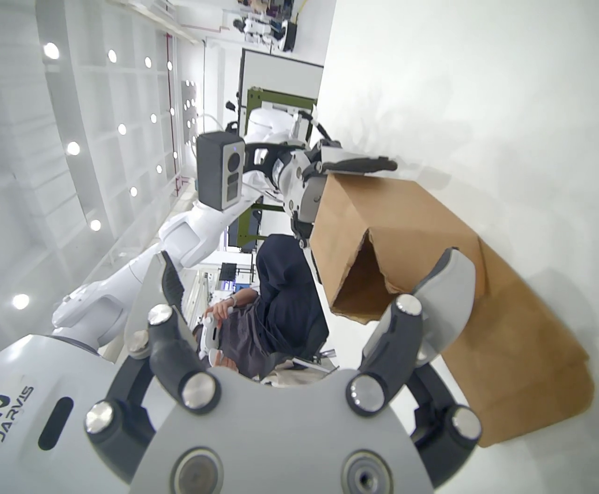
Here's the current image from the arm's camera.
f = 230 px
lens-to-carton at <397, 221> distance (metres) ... 0.13
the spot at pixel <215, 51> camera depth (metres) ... 5.28
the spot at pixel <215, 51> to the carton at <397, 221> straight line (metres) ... 7.24
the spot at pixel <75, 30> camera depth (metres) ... 3.25
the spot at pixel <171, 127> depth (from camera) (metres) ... 6.39
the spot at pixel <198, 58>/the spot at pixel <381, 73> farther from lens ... spot at pixel <198, 58>
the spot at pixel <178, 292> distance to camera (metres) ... 0.10
